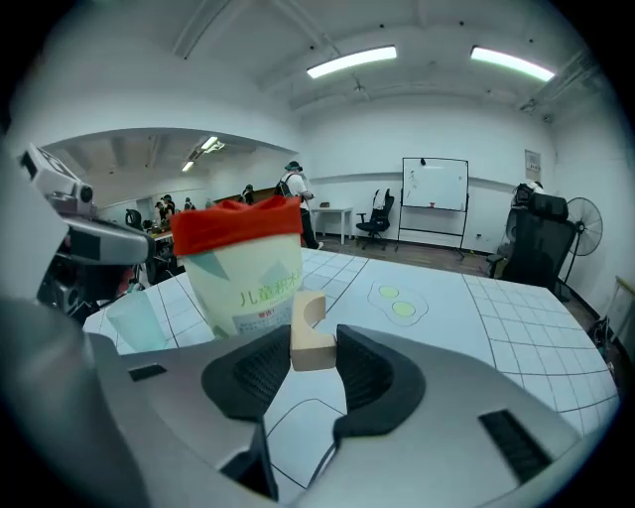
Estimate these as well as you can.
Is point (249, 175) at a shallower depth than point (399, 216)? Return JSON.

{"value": false}

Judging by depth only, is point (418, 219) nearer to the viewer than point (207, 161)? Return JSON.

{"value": true}

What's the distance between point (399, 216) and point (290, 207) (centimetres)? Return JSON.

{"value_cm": 309}

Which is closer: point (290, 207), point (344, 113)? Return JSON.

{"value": "point (290, 207)"}

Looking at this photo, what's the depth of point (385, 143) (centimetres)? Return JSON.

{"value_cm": 237}

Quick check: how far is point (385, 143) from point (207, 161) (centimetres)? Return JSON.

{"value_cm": 660}

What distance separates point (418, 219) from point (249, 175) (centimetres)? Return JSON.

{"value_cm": 498}

